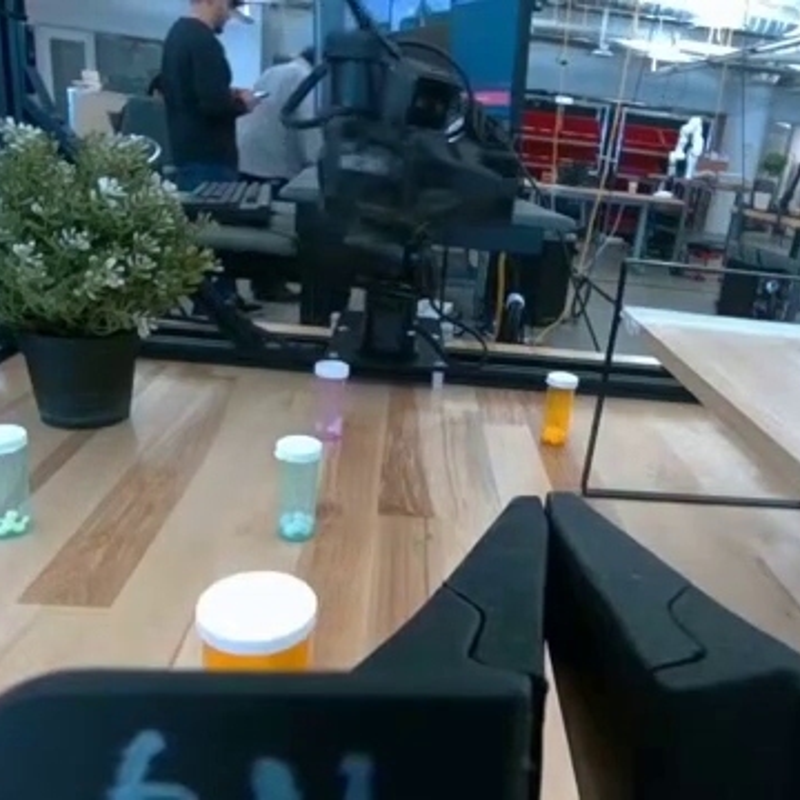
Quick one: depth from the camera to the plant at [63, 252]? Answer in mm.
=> The depth of the plant at [63, 252] is 475 millimeters.
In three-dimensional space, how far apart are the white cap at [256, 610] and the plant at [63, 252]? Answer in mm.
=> Measured in 3D, the distance from the white cap at [256, 610] to the plant at [63, 252] is 331 millimeters.
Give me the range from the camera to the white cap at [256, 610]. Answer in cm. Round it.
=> From where the picture was taken, the white cap at [256, 610] is about 27 centimeters away.
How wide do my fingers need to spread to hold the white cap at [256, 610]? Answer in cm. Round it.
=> The real-world width of the white cap at [256, 610] is close to 4 centimeters.
